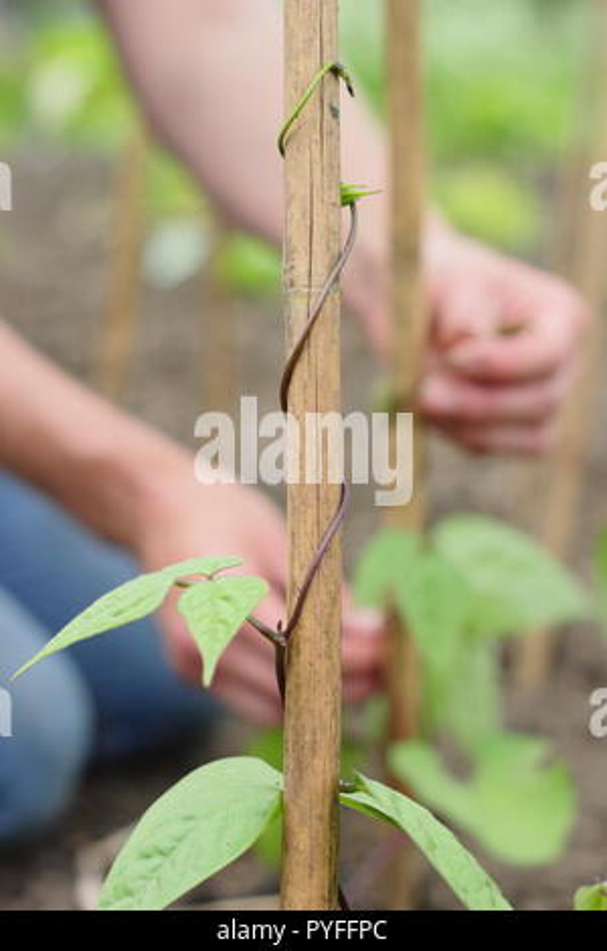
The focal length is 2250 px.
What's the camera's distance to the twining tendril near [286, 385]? 27.3 inches from the camera.
